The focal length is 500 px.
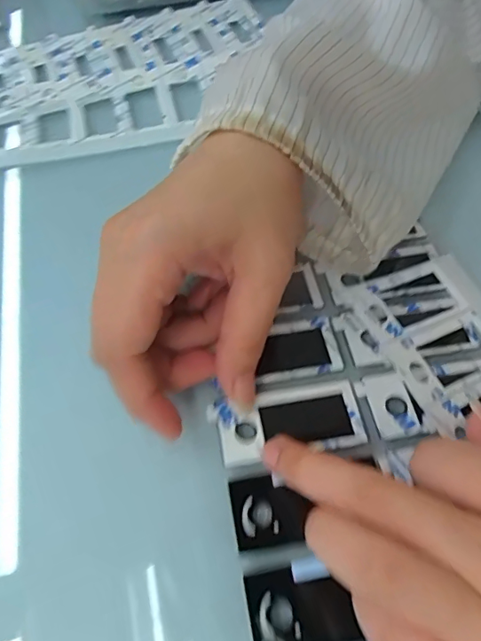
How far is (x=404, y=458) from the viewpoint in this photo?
208mm

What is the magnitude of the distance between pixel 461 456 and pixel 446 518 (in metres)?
0.024

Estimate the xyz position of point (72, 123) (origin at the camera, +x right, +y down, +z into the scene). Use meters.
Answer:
(-0.107, -0.125, 0.307)

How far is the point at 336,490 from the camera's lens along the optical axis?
0.544 ft

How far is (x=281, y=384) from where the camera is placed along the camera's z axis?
222mm

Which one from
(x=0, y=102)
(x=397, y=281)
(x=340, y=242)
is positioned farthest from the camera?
(x=0, y=102)

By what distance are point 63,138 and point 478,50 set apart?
0.820ft

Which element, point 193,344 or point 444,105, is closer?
point 193,344

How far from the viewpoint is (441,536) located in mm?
145

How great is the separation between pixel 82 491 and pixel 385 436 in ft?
2.278

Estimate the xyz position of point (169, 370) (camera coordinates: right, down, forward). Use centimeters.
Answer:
(-3.0, 2.1, 21.1)

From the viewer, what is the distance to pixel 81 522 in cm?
78.5

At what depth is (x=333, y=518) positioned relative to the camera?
0.161 metres

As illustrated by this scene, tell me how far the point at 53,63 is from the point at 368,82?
0.731ft

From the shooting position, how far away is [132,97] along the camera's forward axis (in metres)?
0.319

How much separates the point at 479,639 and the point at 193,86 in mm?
318

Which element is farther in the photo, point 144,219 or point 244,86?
point 244,86

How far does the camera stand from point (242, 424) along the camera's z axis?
213 millimetres

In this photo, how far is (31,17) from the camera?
1.166 ft

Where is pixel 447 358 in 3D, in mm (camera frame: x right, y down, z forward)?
(92, 17, 231)

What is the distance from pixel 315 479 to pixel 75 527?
724mm

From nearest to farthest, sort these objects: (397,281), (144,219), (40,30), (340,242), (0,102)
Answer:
1. (144,219)
2. (397,281)
3. (340,242)
4. (0,102)
5. (40,30)
